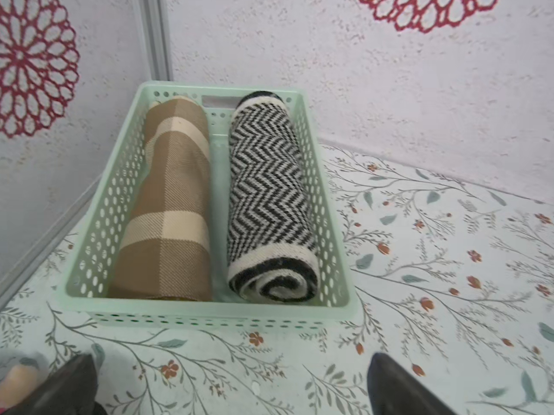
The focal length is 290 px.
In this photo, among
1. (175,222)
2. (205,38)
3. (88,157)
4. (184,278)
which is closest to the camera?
(184,278)

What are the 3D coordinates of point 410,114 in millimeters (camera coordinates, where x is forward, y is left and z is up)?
(485, -205, 138)

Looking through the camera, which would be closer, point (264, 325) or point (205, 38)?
point (264, 325)

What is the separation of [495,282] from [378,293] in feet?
0.478

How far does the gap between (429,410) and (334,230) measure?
0.227m

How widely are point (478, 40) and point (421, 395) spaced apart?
18.26 inches

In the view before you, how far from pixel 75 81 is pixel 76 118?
4.7 centimetres

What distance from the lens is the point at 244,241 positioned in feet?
0.935

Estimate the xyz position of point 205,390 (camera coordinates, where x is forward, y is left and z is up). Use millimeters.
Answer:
(264, 68, -160)

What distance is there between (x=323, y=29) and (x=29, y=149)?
431mm

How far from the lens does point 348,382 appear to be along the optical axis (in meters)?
0.289

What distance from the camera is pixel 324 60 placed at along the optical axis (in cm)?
46.5

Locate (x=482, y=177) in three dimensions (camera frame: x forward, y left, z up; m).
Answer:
(0.506, -0.321, 0.044)

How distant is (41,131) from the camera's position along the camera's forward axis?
0.336 meters

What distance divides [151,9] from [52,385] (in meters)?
0.535

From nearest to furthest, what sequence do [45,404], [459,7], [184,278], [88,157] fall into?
[45,404] → [184,278] → [459,7] → [88,157]

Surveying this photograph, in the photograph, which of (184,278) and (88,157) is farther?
(88,157)

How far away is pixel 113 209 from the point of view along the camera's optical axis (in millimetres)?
310

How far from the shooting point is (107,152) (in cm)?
46.3

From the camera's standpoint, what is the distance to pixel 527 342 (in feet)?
1.122

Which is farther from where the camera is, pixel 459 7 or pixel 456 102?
pixel 456 102

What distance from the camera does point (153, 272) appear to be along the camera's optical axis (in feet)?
0.830

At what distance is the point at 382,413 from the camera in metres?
0.093
